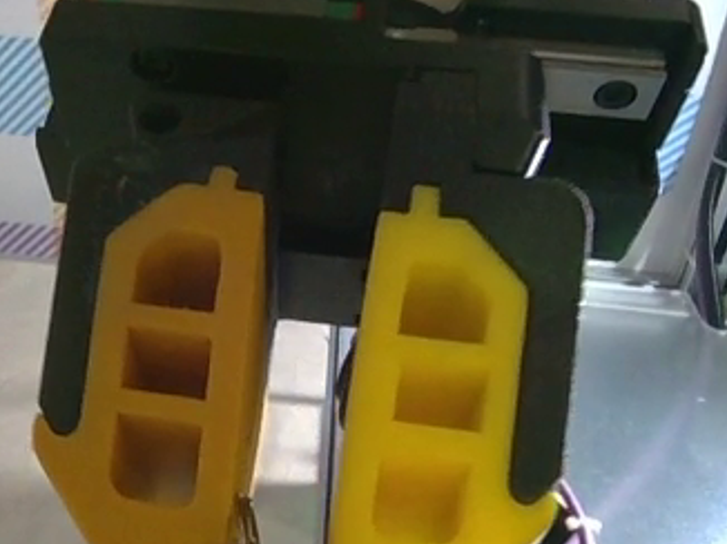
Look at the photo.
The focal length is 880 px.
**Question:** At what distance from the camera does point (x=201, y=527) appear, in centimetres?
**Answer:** 10.1

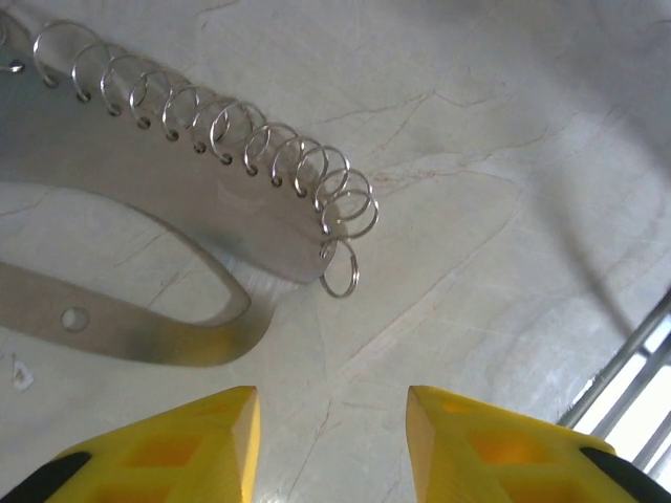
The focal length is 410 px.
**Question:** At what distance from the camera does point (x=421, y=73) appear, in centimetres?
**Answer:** 18.4

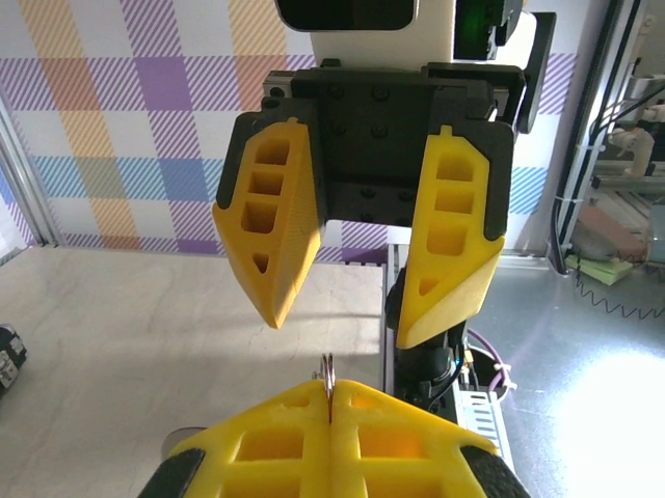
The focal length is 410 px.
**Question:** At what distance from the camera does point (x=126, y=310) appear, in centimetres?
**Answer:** 64.0

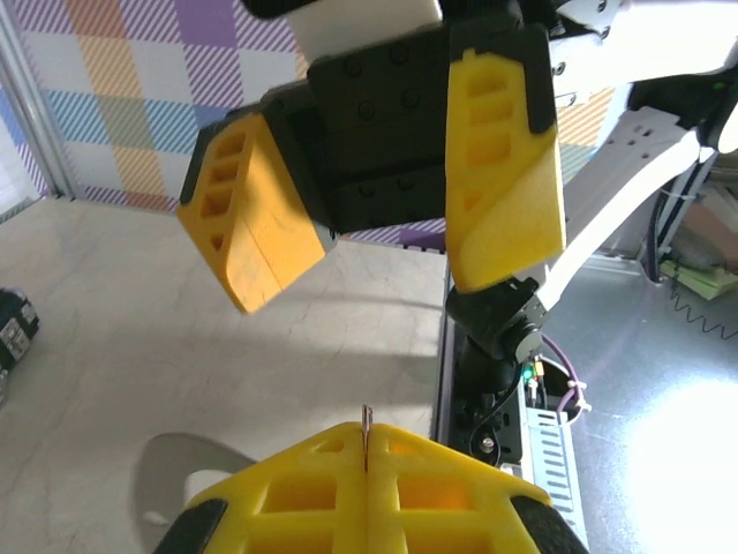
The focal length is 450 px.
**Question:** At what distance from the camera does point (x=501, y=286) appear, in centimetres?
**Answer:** 41.1

